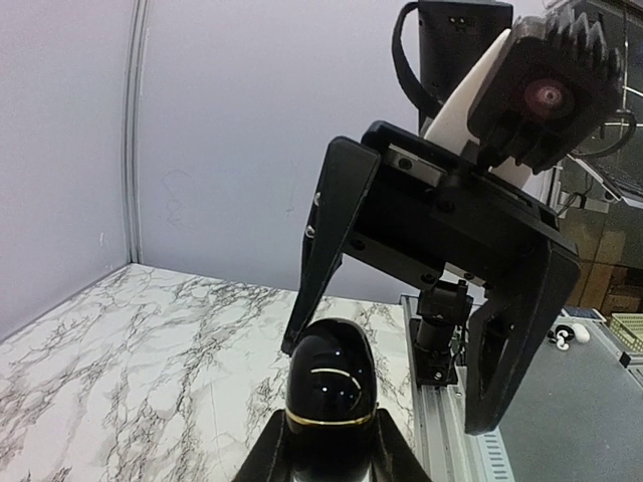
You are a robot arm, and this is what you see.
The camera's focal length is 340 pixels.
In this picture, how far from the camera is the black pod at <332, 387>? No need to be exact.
I'd say 8 centimeters.

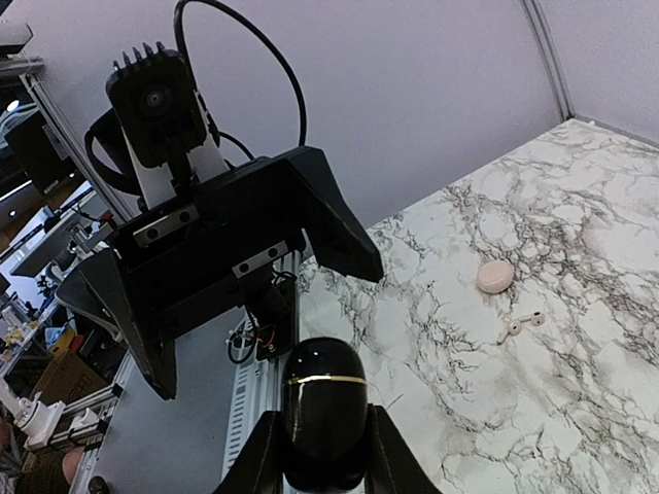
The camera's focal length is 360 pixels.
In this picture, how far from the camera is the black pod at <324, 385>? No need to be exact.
I'd say 8 centimeters.

